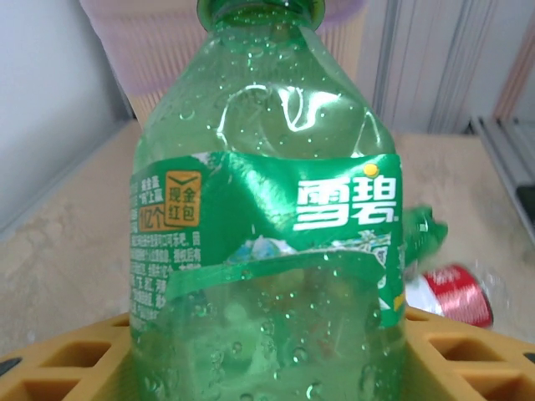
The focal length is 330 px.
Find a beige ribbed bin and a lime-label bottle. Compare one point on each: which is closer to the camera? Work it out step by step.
Beige ribbed bin: at (151, 38), depth ≈ 23.1 cm
Lime-label bottle: at (266, 238), depth ≈ 5.6 cm
Comparison: 5.6 < 23.1
Closer: lime-label bottle
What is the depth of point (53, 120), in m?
0.639
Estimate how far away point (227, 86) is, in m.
0.068
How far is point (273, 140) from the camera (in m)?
0.061
